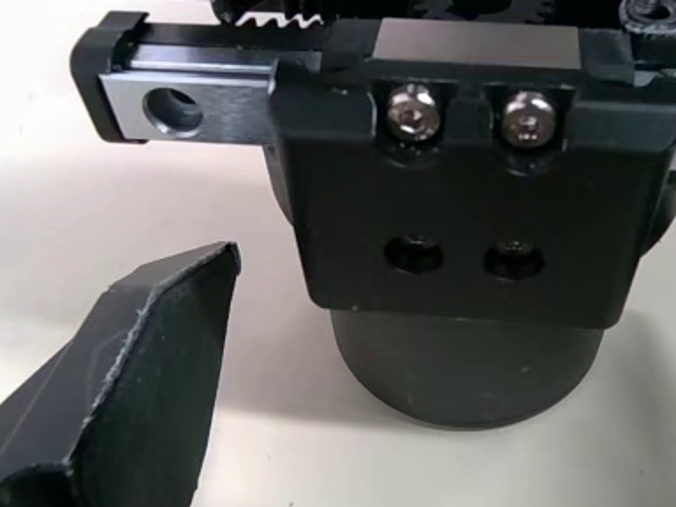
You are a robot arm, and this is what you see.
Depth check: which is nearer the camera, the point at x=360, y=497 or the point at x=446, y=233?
The point at x=446, y=233

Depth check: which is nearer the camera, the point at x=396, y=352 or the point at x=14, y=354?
The point at x=396, y=352

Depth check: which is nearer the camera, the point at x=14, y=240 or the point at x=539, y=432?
The point at x=539, y=432

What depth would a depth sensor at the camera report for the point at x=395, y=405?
11.1 centimetres

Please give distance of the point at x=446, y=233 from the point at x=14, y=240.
10.7 centimetres

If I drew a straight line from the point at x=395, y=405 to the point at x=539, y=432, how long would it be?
2.3 centimetres

